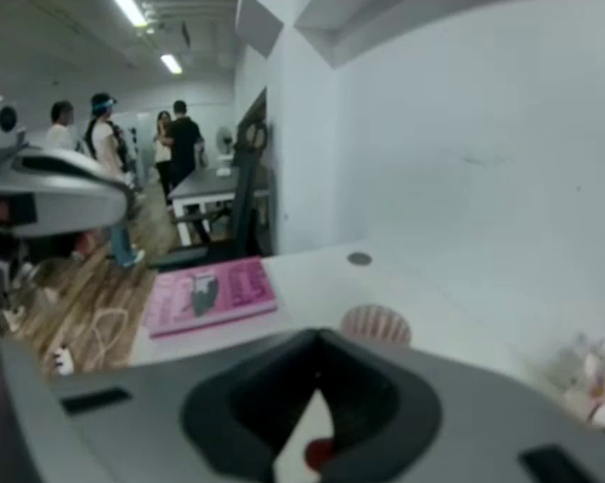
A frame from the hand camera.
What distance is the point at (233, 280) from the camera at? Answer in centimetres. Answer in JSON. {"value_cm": 43}
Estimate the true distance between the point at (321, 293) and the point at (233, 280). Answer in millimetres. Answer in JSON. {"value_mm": 184}
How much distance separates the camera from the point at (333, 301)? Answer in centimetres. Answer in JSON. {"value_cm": 42}
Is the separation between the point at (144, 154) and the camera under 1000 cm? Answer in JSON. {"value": true}
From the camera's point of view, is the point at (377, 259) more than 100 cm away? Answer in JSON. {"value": false}
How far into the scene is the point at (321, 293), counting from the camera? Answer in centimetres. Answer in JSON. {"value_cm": 44}
